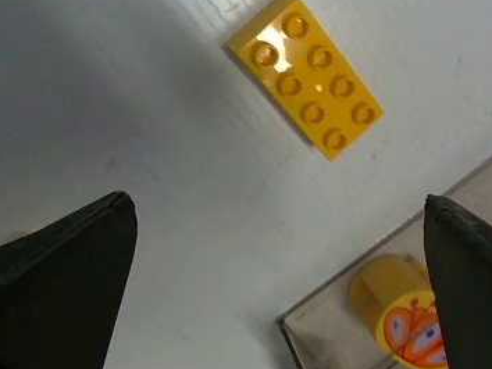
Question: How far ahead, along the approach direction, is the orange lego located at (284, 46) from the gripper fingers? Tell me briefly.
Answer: Around 78 millimeters to go.

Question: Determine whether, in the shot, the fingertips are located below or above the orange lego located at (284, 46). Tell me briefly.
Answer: In the shot, the fingertips are below the orange lego located at (284, 46).

